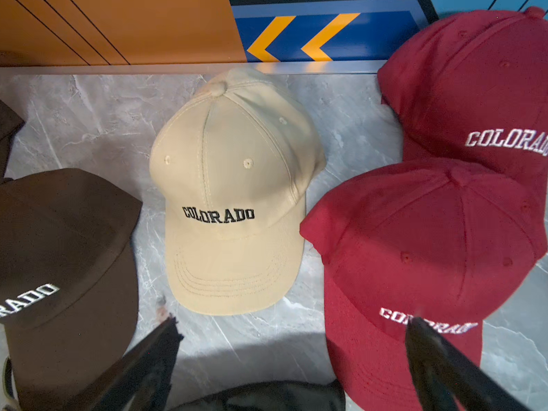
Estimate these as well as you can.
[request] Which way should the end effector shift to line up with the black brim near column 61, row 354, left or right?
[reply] left
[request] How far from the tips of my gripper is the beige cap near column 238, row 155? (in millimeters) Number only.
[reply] 155
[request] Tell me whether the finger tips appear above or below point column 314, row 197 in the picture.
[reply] below
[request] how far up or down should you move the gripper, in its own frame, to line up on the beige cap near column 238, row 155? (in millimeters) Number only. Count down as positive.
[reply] -26
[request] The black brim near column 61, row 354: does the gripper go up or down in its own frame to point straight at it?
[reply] down
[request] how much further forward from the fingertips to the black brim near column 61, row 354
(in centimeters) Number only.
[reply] 8.6
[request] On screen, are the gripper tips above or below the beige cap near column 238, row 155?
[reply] below
